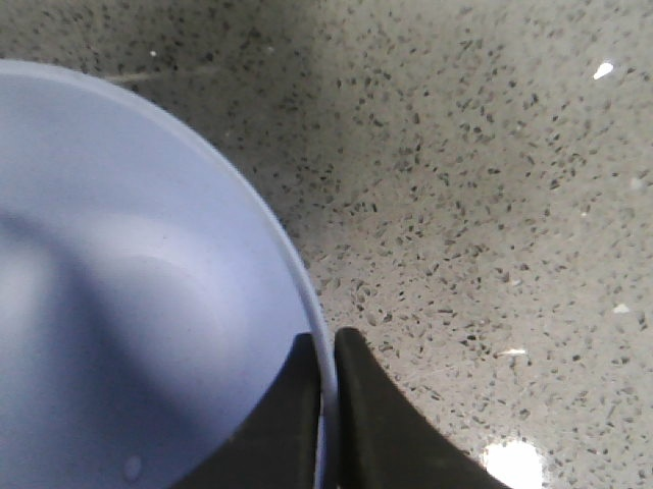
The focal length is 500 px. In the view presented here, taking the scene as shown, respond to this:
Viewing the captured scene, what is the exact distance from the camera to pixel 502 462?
0.170 meters

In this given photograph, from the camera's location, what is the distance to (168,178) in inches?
5.30

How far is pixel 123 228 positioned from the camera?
0.151m

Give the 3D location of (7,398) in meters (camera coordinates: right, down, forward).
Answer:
(-0.096, 0.049, 0.150)

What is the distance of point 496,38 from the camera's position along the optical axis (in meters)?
0.170

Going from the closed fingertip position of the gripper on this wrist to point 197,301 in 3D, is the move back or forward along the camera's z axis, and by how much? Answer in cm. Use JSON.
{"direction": "forward", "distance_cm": 3.8}

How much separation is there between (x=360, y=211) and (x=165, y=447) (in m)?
0.097

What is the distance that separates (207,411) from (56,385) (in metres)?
0.047

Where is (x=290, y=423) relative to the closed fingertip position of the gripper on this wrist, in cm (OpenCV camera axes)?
(-0.7, -0.3, -4.1)

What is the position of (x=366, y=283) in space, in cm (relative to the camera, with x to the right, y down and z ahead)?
(1.3, 1.7, 17.4)

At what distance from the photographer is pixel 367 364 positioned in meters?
0.096

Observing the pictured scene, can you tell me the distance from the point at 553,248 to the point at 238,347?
0.108 metres

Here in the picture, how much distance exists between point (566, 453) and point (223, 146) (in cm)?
15.7

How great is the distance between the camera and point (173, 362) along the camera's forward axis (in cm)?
15.5

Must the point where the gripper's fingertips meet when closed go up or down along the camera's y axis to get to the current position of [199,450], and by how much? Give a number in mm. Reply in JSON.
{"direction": "down", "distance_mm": 33}

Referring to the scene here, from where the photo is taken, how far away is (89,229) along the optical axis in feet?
0.497

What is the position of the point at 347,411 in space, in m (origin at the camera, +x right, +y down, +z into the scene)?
(0.003, 0.030, 0.085)

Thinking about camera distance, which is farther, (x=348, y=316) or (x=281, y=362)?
(x=348, y=316)

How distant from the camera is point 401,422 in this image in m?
0.076

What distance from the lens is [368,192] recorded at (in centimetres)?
17.3

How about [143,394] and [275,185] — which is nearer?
[143,394]

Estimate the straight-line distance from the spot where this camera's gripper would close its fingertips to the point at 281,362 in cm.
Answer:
2.7

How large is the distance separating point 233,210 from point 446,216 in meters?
0.076

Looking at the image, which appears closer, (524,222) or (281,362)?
(281,362)

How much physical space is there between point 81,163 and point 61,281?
4.3 centimetres
